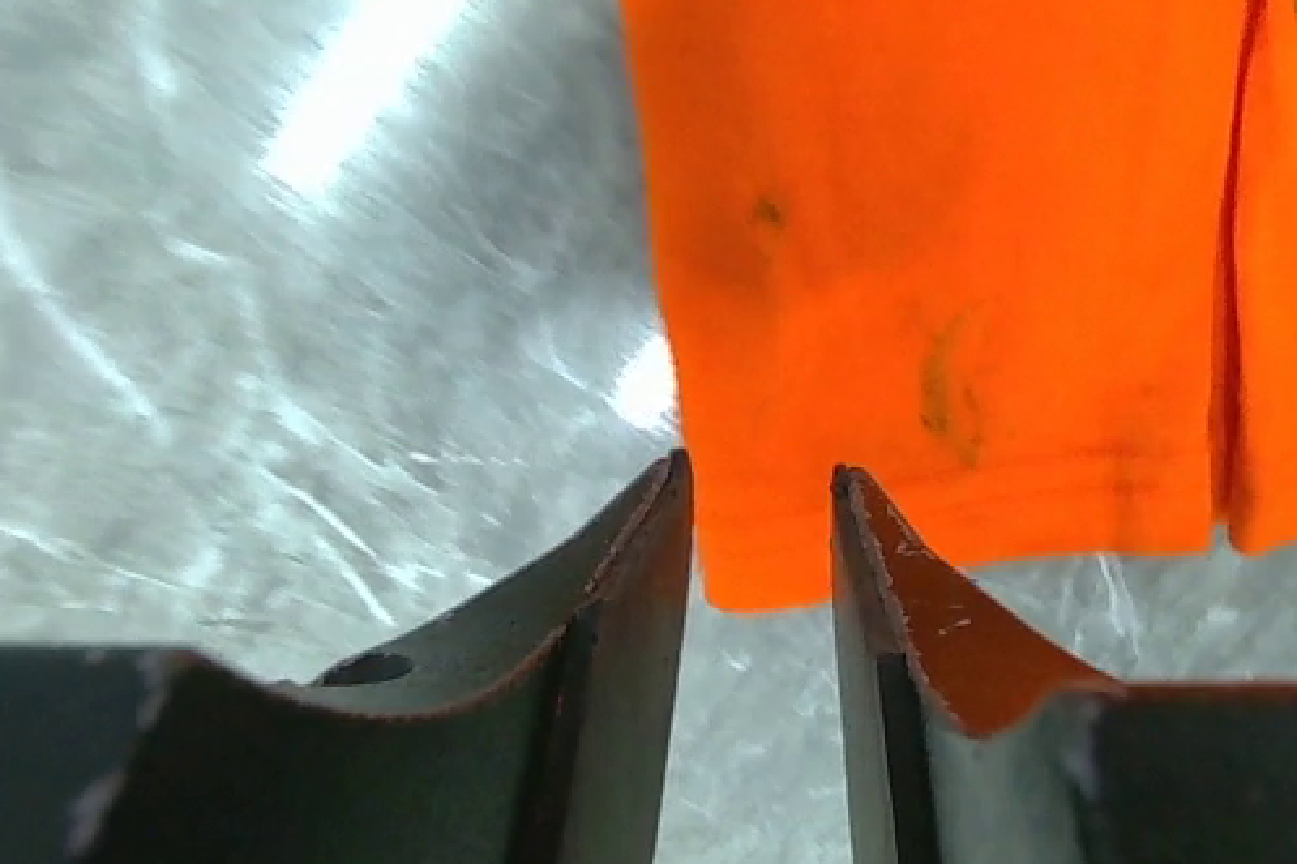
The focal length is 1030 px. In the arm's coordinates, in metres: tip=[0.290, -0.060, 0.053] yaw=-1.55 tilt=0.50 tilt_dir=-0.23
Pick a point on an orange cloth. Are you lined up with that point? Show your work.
Orange cloth: pixel (1136, 108)
Spot straight below the gripper: (740, 371)
Offset right in the picture ≈ 0.070 m
Offset up in the picture ≈ 0.047 m
Picture right, in the arm's axes = (cos(yaw), sin(yaw)) = (cos(-1.55), sin(-1.55)) = (0.021, -1.000)
Picture up, in the arm's axes = (-sin(yaw), cos(yaw)) = (1.000, 0.021)
Move = offset right · picture right + offset up · picture up = 0.070 · (0.021, -1.000) + 0.047 · (1.000, 0.021) = (0.048, -0.069) m
Goal = tip + move = (0.290, -0.060) + (0.048, -0.069) = (0.338, -0.129) m
Distance to move = √(0.048² + (-0.069)²) = 0.084 m
Lined up (within 0.02 m)? 0.084 ≥ 0.02, so no
